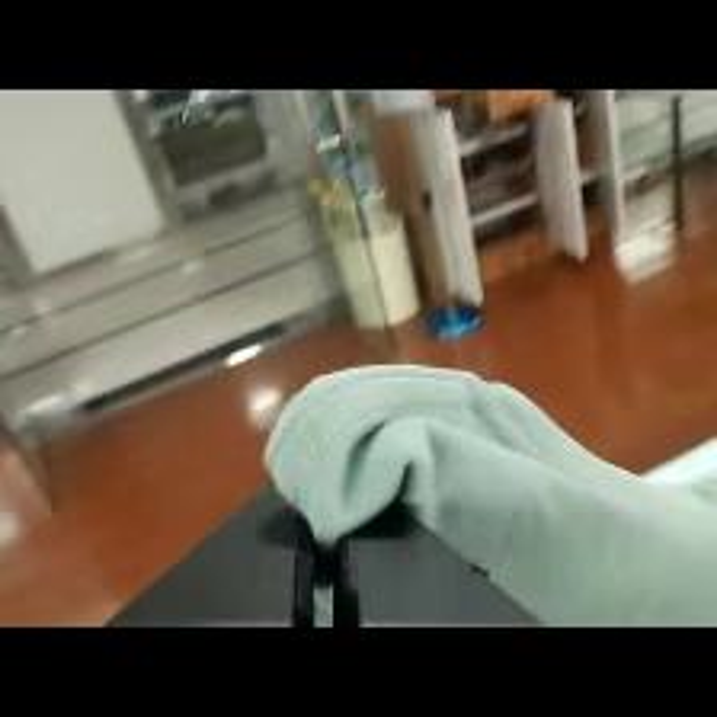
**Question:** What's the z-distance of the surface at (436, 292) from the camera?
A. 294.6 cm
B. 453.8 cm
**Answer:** A

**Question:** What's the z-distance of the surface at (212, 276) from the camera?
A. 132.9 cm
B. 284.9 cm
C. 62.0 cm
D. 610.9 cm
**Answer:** B

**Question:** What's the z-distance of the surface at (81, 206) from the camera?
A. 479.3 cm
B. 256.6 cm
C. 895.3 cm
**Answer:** B

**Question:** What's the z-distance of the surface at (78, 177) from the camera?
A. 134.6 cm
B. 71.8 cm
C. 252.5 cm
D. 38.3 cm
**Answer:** C

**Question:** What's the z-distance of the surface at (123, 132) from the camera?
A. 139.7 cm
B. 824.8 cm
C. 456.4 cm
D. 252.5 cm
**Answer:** D

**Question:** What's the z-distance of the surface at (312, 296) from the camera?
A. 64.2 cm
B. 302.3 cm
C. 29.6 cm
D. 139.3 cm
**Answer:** B

